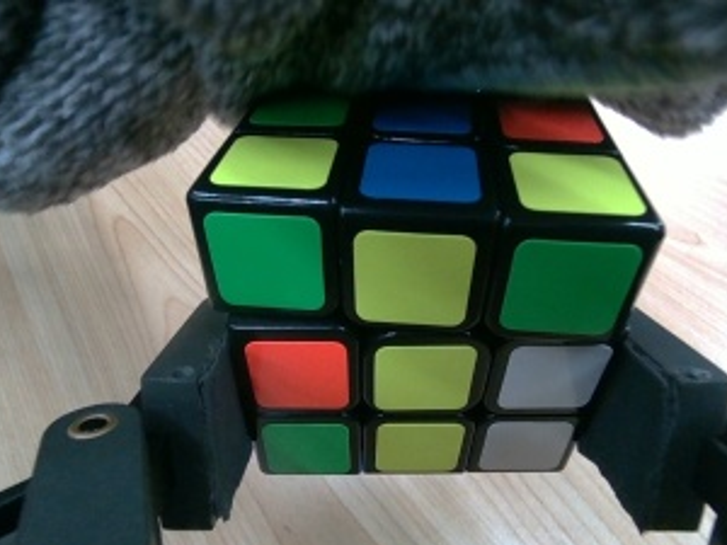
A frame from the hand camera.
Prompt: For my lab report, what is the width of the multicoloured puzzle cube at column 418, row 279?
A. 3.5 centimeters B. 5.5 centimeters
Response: B

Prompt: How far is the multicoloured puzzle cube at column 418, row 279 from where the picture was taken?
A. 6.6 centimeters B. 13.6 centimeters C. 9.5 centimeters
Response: A

